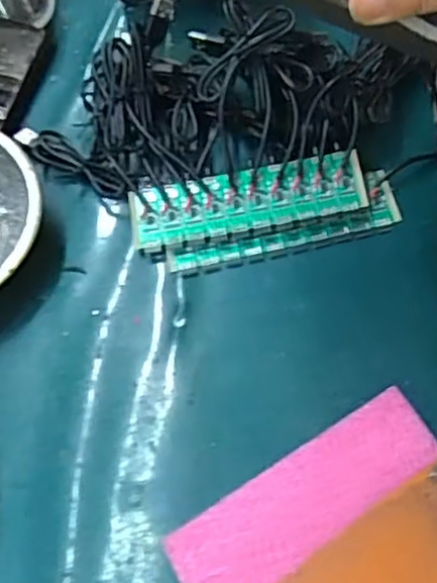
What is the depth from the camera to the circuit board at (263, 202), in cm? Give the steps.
Edges: (132, 225), (363, 181)
Physical size across the view ~ 14.4 cm
Size in the image = sqrt((363 - 132)**2 + (225 - 181)**2) = 235 px
Focal length ~ 720 px
Depth = focal length * physical size / size in the image = 720 * 14.4 / 235 = 44.1 cm
